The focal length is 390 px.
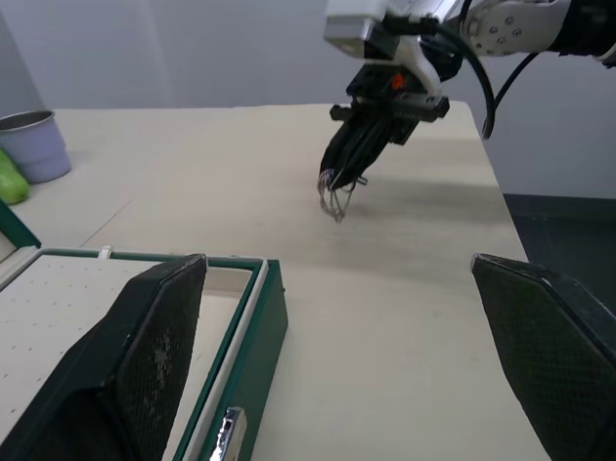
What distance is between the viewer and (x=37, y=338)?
21.1 cm

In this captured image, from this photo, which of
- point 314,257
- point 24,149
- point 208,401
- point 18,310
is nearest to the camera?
point 208,401

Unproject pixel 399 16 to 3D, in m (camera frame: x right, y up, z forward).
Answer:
(0.058, 0.137, 0.243)

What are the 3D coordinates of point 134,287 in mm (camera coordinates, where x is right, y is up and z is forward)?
(-33, -11, 74)

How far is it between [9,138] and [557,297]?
0.59 metres

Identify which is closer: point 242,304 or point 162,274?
point 162,274

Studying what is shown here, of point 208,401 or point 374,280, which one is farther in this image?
point 374,280

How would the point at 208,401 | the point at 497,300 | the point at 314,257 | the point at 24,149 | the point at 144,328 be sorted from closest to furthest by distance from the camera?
the point at 144,328 < the point at 497,300 < the point at 208,401 < the point at 314,257 < the point at 24,149

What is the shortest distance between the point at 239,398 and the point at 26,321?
142 millimetres

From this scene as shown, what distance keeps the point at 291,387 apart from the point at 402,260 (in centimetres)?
13.6

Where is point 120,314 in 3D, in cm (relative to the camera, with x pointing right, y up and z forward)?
(-3.2, -1.5, 6.6)

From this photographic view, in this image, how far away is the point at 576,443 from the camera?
63 mm

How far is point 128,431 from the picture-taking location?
59 millimetres

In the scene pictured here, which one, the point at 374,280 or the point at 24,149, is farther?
the point at 24,149

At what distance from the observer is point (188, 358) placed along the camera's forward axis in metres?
0.08

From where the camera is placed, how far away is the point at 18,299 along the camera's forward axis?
237 millimetres

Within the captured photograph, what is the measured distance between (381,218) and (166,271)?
0.966 feet

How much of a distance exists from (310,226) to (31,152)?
1.296 feet

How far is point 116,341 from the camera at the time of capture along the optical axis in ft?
0.20

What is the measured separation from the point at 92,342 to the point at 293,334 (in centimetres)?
20.9

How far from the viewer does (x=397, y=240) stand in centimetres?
33.1

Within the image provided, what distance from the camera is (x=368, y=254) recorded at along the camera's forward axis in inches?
12.60

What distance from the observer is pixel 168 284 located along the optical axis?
76 millimetres
